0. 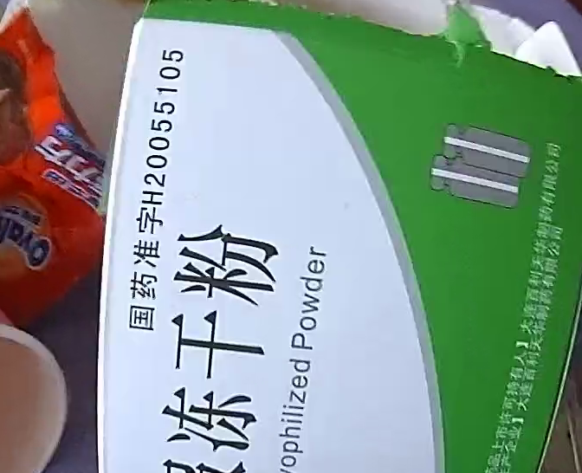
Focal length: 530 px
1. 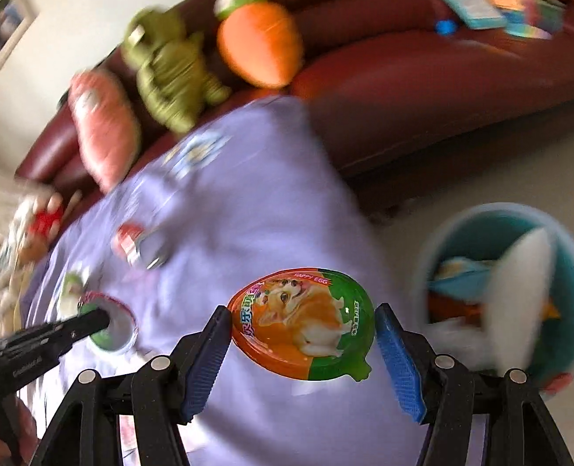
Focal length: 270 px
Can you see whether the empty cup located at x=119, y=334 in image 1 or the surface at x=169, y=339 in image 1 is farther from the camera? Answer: surface at x=169, y=339 in image 1
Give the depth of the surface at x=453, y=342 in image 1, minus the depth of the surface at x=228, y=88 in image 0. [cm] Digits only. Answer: 14.3
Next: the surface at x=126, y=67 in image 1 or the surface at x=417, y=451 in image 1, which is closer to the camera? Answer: surface at x=417, y=451 in image 1
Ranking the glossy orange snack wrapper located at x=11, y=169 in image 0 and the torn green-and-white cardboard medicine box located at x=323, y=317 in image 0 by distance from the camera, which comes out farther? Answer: glossy orange snack wrapper
